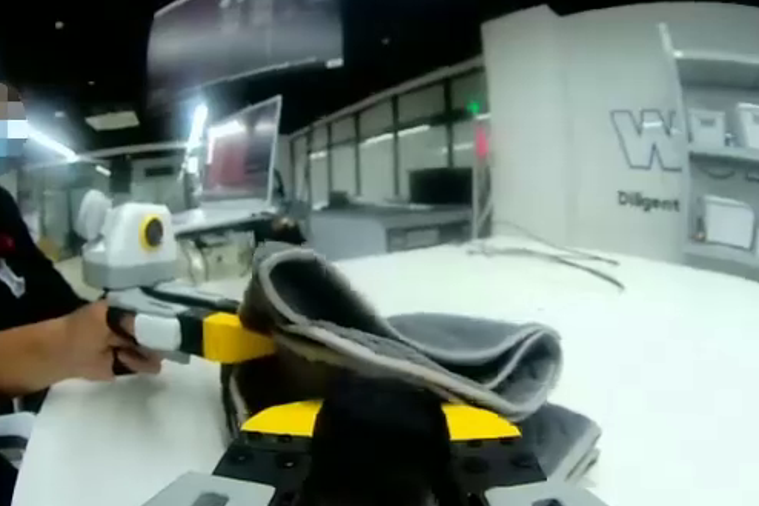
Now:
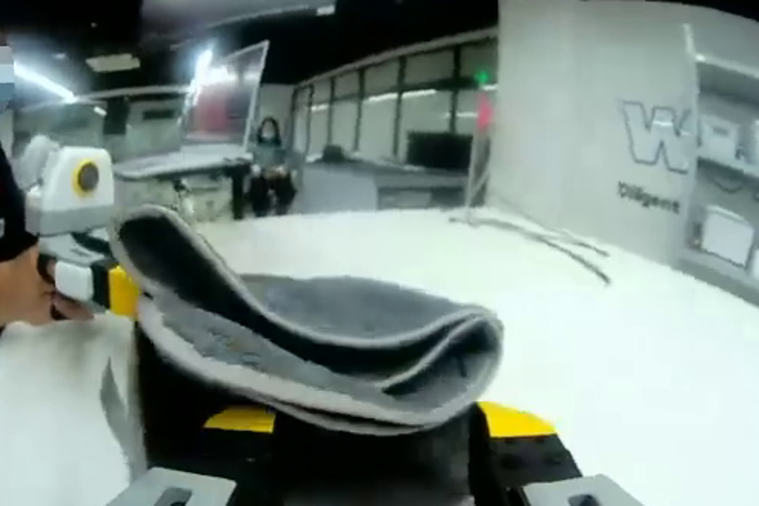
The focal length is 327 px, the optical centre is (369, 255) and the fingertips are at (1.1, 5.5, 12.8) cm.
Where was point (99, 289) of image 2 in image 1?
[187, 339]
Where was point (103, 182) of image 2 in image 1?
[167, 237]
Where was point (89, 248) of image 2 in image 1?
[166, 300]
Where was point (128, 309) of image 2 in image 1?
[227, 356]
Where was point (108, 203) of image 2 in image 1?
[171, 259]
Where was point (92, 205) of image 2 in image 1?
[158, 260]
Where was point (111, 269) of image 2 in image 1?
[206, 318]
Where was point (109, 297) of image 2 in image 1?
[203, 346]
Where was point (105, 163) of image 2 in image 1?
[167, 219]
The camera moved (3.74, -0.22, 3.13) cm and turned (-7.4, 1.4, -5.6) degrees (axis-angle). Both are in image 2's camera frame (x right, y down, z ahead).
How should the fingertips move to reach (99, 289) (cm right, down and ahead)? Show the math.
In image 1: (187, 339)
Lens distortion: too large to triangulate
Depth ≈ 14.3 cm
Right of the camera ≈ -16.0 cm
Down from the camera ≈ 2.0 cm
From the fingertips = (right, down, depth) − fingertips = (-16.0, 2.0, 14.3) − (1.1, 5.5, 12.8) = (-17.1, -3.5, 1.5) cm
Would closing now pinch that exact spot? no
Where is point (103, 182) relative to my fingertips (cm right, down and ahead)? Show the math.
In image 1: (167, 237)
Lens distortion: too large to triangulate
Depth ≈ 18.7 cm
Right of the camera ≈ -20.7 cm
Down from the camera ≈ -5.7 cm
From the fingertips = (right, down, depth) − fingertips = (-20.7, -5.7, 18.7) − (1.1, 5.5, 12.8) = (-21.8, -11.2, 5.9) cm
Would closing now pinch that exact spot? no
